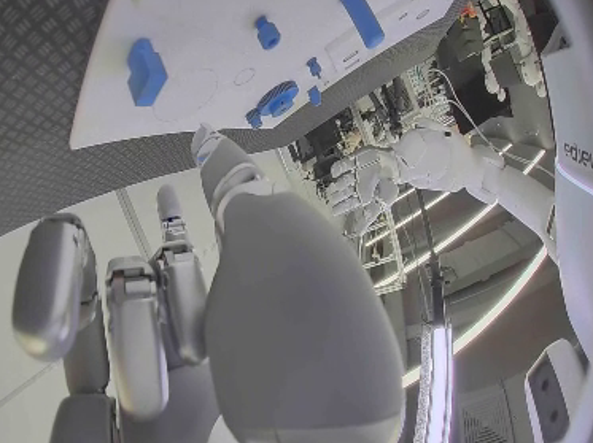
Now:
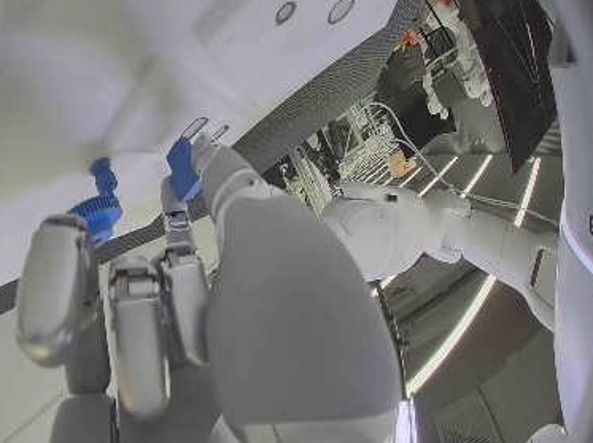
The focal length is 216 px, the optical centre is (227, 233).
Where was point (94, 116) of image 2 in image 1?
[334, 34]
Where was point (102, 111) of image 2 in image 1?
[336, 34]
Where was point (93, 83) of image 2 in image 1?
[345, 22]
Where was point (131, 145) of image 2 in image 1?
[327, 54]
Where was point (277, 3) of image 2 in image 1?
[403, 11]
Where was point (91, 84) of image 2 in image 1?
[344, 22]
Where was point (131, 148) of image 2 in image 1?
[325, 56]
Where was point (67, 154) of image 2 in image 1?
[314, 46]
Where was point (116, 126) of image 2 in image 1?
[333, 42]
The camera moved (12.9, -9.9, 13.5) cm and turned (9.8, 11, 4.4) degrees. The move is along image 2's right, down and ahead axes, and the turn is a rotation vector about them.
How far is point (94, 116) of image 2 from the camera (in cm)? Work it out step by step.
Match in image 1: (334, 34)
Lens distortion: too large to triangulate
Depth by eye ≈ 8.8 cm
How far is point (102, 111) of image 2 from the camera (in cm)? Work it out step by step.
Match in image 1: (336, 34)
Lens distortion: too large to triangulate
Depth by eye ≈ 8.9 cm
